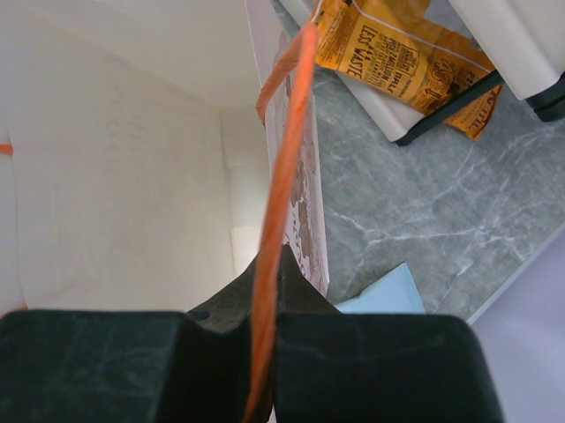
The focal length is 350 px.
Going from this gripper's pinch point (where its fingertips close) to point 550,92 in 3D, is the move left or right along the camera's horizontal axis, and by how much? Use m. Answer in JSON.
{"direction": "right", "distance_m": 0.189}

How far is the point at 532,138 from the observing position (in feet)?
1.647

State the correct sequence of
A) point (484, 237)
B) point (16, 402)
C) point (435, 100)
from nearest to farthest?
point (16, 402), point (435, 100), point (484, 237)

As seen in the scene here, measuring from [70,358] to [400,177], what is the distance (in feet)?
1.542

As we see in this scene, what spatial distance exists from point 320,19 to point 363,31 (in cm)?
5.3

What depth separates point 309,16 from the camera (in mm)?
410

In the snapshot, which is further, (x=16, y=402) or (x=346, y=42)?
(x=346, y=42)

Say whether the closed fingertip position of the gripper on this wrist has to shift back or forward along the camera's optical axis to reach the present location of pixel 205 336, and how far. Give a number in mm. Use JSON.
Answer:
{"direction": "back", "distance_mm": 107}

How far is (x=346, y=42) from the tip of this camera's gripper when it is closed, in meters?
0.324

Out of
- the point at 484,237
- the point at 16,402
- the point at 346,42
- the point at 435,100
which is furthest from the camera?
the point at 484,237

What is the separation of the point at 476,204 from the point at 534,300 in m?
0.167

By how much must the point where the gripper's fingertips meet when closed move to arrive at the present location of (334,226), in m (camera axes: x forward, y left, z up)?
(0.302, -0.064, -0.004)

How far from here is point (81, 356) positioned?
32 mm

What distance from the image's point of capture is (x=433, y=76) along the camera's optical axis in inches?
15.96

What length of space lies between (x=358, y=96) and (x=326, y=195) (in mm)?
131

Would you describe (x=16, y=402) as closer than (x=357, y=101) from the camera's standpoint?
Yes

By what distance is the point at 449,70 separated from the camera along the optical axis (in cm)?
40.8

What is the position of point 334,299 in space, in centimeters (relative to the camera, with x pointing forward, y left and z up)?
(45.5, -5.9, -11.8)

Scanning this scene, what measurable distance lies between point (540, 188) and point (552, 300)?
16.2 cm

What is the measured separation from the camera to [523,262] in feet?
1.667

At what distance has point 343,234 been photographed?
1.491 feet

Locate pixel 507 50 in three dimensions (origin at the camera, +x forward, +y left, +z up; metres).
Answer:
(0.239, -0.152, 0.111)

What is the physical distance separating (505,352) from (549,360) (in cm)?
5.3

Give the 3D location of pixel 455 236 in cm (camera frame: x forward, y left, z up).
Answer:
(48.5, -23.3, -3.8)

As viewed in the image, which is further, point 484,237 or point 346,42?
point 484,237

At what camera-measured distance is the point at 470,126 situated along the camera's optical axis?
0.451 m

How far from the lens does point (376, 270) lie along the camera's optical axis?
0.464 m
